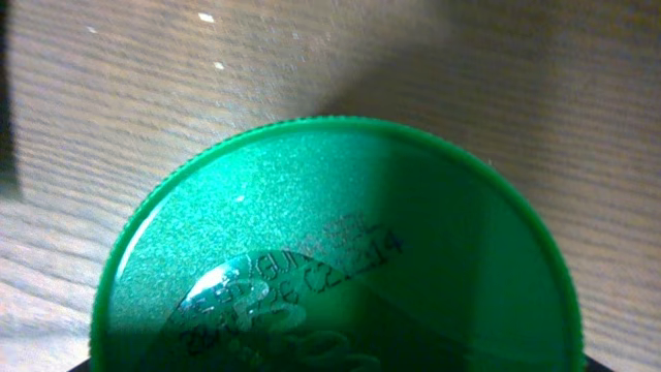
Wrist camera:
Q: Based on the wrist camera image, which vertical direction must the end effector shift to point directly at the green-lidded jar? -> up
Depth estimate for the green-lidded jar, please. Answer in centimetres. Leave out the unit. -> 6.7
